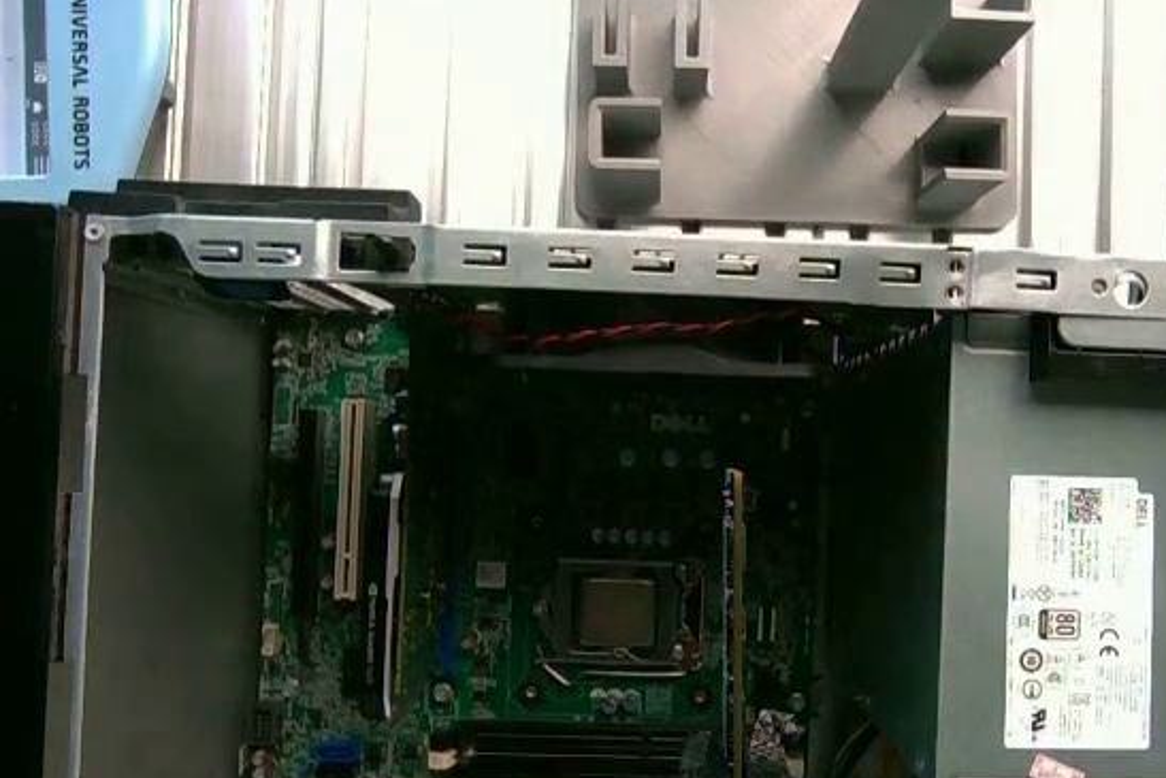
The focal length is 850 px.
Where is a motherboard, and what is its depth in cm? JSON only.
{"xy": [527, 614], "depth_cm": 37.2}
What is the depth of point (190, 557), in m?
0.317
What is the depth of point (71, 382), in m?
0.220
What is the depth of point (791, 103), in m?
0.391
